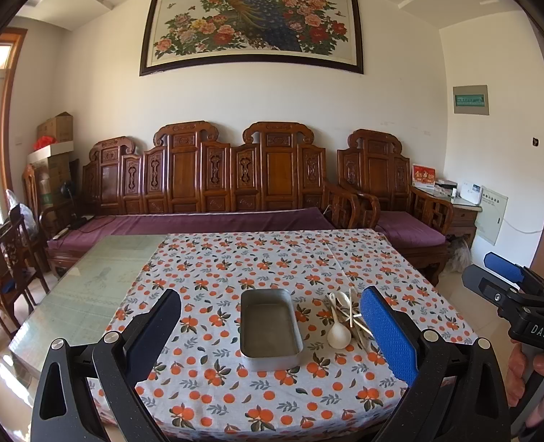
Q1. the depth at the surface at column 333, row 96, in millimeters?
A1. approx. 1489 millimeters

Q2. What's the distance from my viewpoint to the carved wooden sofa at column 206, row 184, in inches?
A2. approx. 61.0 inches

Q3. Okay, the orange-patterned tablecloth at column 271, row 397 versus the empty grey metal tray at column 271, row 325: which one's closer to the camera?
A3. the orange-patterned tablecloth

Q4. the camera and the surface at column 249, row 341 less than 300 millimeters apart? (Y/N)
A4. N

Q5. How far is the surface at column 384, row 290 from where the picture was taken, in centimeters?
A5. approx. 59.6 centimeters

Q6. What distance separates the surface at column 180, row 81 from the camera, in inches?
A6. approx. 53.5 inches

